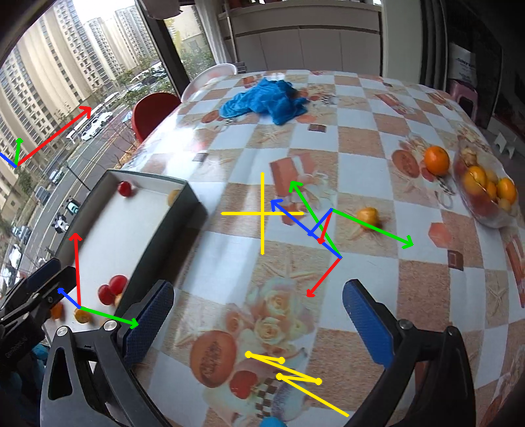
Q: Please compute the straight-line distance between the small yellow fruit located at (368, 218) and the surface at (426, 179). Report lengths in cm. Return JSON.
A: {"answer_cm": 12.1}
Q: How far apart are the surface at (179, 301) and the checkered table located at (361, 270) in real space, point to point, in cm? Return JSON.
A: {"answer_cm": 16.4}
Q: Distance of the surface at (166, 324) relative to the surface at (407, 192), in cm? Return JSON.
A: {"answer_cm": 28.2}
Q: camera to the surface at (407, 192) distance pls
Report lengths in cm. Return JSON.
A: {"answer_cm": 17.5}
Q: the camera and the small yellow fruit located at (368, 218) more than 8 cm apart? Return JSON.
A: {"answer": true}
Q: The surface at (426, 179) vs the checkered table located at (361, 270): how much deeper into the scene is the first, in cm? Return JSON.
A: {"answer_cm": 2.8}
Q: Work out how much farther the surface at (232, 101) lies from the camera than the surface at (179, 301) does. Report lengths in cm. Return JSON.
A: {"answer_cm": 16.4}
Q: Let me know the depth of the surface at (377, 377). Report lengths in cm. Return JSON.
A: {"answer_cm": 10.0}
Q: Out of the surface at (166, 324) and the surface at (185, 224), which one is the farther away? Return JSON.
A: {"answer": "surface at (185, 224)"}
